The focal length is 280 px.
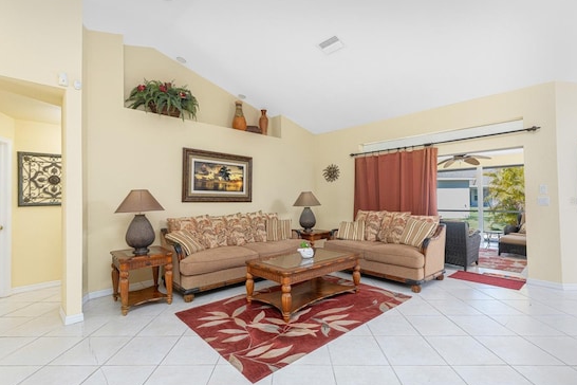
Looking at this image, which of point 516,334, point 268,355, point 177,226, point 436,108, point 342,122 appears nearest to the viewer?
point 268,355

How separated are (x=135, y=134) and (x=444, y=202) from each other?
7.76 meters

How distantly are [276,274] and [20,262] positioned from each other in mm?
3521

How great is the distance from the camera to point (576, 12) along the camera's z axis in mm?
3063

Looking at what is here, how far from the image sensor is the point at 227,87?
5.07 metres

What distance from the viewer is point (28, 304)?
3.13 metres

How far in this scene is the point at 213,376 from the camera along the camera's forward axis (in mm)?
1906

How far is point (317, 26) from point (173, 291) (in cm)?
376

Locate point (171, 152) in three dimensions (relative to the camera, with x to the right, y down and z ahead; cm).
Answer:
(-177, -59, 417)

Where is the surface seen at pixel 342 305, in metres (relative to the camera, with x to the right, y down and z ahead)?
(0.61, 1.29, 3.25)

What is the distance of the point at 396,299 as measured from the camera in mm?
3481

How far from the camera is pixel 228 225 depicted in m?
4.36

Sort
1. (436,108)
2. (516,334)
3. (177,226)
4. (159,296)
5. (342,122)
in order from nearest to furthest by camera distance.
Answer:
1. (516,334)
2. (159,296)
3. (177,226)
4. (436,108)
5. (342,122)

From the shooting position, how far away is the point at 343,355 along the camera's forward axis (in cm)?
222

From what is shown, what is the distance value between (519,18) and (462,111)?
1.57 m

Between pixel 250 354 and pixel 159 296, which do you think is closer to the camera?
pixel 250 354

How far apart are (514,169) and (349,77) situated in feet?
18.2

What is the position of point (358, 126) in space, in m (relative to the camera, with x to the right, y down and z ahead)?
(1.36, -1.29, 5.73)

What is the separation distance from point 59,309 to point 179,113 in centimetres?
297

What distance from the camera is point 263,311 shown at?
3033 mm

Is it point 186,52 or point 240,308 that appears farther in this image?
point 186,52

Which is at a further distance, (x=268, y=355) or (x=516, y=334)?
(x=516, y=334)

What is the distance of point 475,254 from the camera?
5.12m
